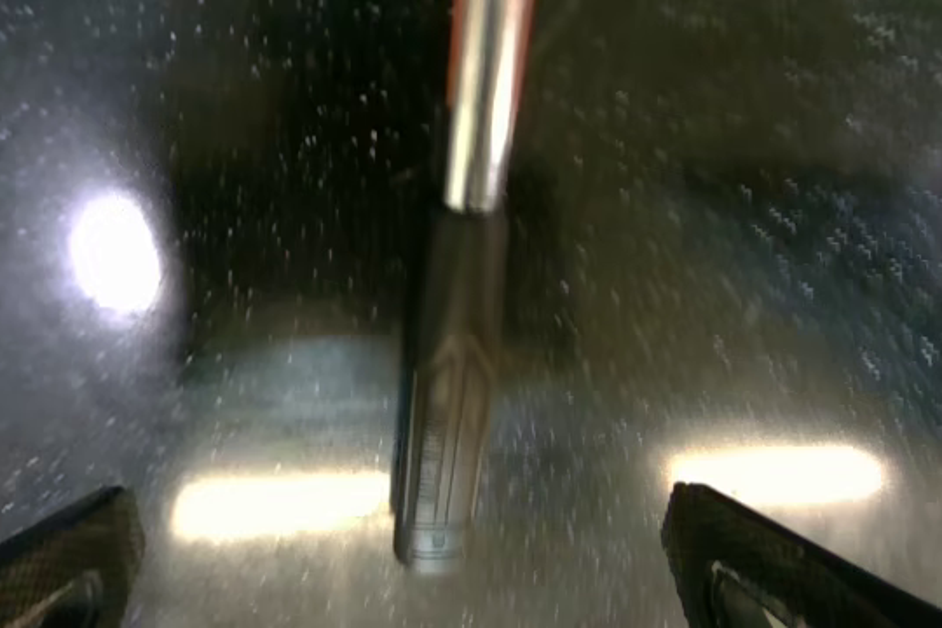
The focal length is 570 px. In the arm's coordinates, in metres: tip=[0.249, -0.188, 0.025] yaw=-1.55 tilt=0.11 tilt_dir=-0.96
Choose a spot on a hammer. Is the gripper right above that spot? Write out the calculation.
Hammer: at (449, 349)
Going straight down, the gripper lands at: (396, 418)
Error right in the picture ~ 0.009 m
Error up in the picture ~ 0.019 m
Picture right, in the arm's axes = (cos(yaw), sin(yaw)) = (cos(-1.55), sin(-1.55)) = (0.021, -1.000)
Picture up, in the arm's axes = (-sin(yaw), cos(yaw)) = (1.000, 0.021)
Move = error right * picture right + error up * picture up = 0.009 * (0.021, -1.000) + 0.019 * (1.000, 0.021) = (0.019, -0.009) m
Goal = tip + move = (0.249, -0.188) + (0.019, -0.009) = (0.268, -0.197) m
Length of the move = sqrt(0.019**2 + (-0.009)**2) = 0.021 m
Lined up (within 0.02 m)? 0.021 >= 0.02, so no
